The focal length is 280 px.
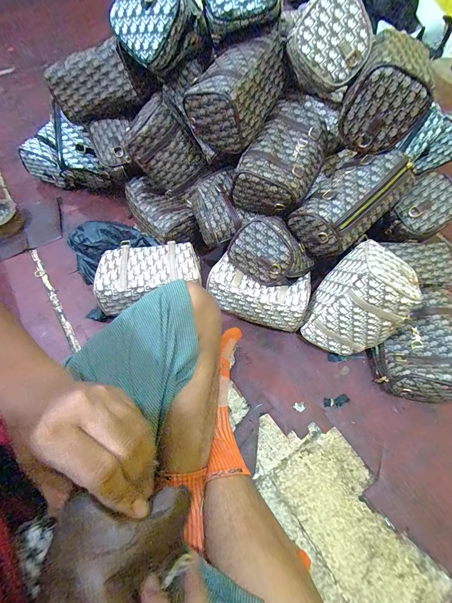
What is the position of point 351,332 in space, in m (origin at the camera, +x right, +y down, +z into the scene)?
(0.259, 0.064, 0.586)

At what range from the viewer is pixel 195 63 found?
0.63 meters

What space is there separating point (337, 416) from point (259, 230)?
0.42 meters

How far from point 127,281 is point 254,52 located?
1.676 feet

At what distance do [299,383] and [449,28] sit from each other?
2.10m

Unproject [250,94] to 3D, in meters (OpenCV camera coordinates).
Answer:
(0.046, -0.384, 0.529)

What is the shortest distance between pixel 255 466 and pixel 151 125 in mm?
752

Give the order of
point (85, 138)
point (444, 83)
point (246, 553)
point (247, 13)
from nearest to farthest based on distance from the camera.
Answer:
point (246, 553) → point (247, 13) → point (85, 138) → point (444, 83)

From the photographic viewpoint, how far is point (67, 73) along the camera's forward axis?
662mm

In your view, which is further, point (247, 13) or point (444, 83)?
point (444, 83)

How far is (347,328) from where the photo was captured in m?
0.58

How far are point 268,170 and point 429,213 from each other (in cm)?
36.4

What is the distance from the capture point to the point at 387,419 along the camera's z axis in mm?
616

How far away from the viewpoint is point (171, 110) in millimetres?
623

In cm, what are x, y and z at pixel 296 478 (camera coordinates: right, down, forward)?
(13.7, 34.4, 55.4)

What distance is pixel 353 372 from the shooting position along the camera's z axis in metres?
0.66

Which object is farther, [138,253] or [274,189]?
[138,253]

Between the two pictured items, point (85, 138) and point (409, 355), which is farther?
point (85, 138)

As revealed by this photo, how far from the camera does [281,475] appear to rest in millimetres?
555

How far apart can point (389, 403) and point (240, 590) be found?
0.46 meters

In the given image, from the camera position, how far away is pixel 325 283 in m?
0.62

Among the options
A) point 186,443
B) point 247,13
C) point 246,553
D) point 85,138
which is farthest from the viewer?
point 85,138

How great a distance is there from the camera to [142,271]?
63.1 centimetres
